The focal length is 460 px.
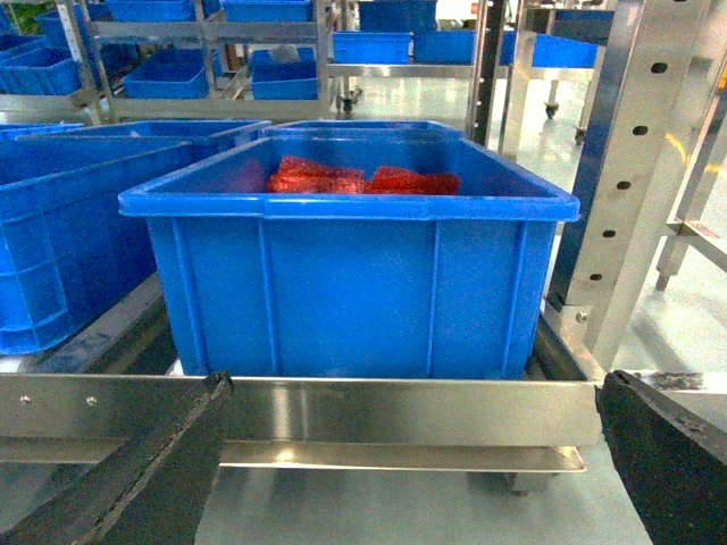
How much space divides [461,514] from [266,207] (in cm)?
55.2

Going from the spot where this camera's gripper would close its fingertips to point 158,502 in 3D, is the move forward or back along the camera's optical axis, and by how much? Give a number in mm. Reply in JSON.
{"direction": "back", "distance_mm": 31}

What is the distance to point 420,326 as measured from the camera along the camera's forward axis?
1.250ft

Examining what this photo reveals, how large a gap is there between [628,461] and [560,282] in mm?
429

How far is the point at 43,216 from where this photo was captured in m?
0.425

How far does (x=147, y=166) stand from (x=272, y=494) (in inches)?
20.08

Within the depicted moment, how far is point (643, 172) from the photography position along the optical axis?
1.342ft

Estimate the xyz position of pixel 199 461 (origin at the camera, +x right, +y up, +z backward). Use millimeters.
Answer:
(-31, -32, -83)

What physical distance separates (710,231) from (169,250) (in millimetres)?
1181

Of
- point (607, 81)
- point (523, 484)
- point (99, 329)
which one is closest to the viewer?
point (607, 81)

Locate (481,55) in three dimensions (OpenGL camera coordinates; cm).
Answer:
(23.0, 47.9, -94.5)

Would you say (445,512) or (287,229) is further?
(445,512)

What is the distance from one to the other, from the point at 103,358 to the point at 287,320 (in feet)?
0.584

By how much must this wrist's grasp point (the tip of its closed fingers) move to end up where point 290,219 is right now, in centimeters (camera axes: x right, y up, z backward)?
(-6.9, 7.1, -23.9)

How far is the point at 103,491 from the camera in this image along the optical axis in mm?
65

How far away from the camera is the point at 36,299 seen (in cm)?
43.1

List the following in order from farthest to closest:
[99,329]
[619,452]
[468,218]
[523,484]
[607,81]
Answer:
1. [523,484]
2. [99,329]
3. [607,81]
4. [468,218]
5. [619,452]

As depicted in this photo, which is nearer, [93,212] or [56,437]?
[56,437]

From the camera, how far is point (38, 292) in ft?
1.416

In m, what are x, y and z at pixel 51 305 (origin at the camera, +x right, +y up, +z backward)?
(-0.314, -0.021, -0.448)

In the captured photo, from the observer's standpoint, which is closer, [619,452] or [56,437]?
[619,452]

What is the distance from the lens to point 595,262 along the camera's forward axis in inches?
18.05

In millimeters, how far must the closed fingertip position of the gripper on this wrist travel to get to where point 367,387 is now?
279

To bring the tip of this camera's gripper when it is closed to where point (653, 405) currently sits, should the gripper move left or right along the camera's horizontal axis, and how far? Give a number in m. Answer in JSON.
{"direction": "right", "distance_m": 0.045}

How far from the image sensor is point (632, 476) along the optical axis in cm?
9.0

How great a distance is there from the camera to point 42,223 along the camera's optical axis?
16.72 inches

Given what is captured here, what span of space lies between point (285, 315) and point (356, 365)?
0.249 feet
